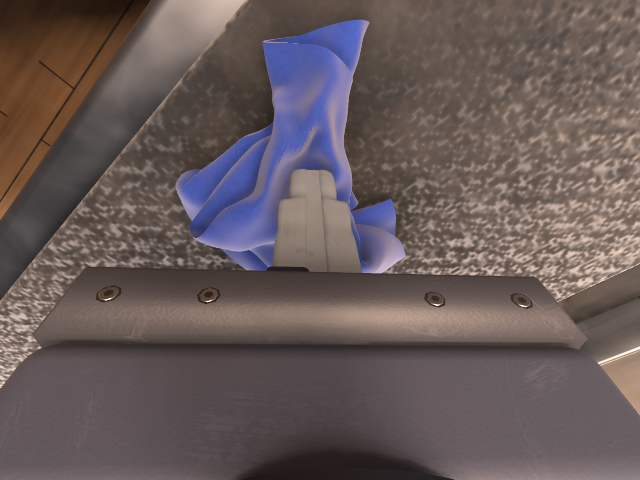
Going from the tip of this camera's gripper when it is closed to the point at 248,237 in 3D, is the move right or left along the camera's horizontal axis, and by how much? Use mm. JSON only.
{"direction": "left", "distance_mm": 29}

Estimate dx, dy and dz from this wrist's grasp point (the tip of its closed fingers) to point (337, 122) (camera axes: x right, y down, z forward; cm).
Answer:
(1.3, -3.0, -0.6)

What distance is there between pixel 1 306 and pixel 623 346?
0.48 meters

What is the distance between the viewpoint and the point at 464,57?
156mm

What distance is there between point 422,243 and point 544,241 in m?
0.09

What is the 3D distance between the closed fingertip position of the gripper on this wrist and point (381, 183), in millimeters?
53

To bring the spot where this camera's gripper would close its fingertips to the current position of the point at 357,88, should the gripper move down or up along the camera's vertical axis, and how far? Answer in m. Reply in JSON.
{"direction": "up", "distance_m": 0.050}

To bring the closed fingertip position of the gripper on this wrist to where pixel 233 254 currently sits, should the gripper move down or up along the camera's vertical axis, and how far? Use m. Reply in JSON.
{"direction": "down", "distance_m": 0.035}

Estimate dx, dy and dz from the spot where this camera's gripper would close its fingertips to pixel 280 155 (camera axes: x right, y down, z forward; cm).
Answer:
(-1.2, -1.0, -2.4)

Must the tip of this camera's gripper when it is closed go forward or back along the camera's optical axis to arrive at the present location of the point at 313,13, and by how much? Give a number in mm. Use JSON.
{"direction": "back", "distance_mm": 18}

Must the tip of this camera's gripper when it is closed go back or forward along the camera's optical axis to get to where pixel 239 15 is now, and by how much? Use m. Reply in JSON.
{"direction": "back", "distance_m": 0.018}

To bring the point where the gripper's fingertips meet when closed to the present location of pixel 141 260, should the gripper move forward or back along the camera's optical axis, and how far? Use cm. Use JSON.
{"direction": "forward", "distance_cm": 6.1}

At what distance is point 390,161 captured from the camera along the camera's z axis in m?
0.19

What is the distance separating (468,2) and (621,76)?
0.300 feet

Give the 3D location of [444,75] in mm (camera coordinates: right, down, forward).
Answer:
(61, -81, 161)

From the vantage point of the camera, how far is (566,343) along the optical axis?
0.07 metres

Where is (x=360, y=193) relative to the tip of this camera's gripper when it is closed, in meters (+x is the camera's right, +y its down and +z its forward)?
(0.029, -0.002, 0.037)

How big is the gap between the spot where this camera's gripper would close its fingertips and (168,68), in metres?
0.09

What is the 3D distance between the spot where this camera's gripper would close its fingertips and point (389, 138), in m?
0.05

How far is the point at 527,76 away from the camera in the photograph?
0.16 meters
